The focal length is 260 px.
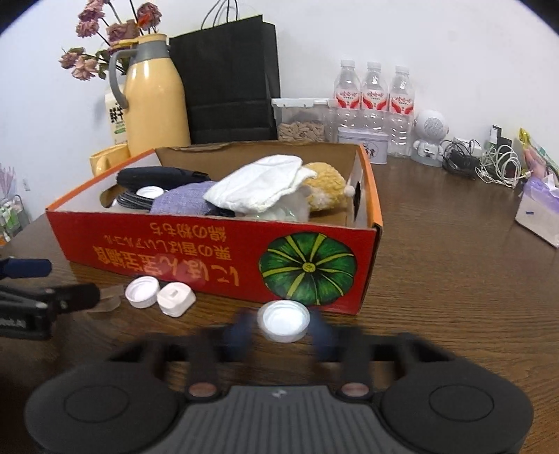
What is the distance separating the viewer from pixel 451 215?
30.1 centimetres

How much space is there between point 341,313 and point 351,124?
1.622 ft

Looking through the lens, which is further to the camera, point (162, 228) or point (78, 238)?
point (78, 238)

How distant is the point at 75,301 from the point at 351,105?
59.0cm

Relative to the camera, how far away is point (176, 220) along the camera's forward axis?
0.509 feet

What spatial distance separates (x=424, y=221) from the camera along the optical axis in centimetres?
28.3

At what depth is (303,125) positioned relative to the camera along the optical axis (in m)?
0.475

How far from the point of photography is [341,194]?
0.267m

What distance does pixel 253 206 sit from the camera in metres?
0.166

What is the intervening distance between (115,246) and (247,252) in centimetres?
12.4

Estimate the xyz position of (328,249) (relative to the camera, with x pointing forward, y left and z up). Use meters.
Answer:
(0.143, -0.027, 0.001)

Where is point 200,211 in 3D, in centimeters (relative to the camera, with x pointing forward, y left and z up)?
(24.3, 7.8, 3.9)

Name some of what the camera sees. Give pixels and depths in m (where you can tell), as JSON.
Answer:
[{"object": "red cardboard box", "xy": [210, 258], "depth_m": 0.170}, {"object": "tissue pack", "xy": [540, 213]}, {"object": "white cap", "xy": [142, 292], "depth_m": 0.186}]

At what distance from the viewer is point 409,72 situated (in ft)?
1.474

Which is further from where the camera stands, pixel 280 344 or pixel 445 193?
pixel 445 193

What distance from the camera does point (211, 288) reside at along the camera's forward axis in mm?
190

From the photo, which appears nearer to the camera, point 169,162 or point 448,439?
point 448,439

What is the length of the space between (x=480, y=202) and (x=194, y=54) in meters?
0.666
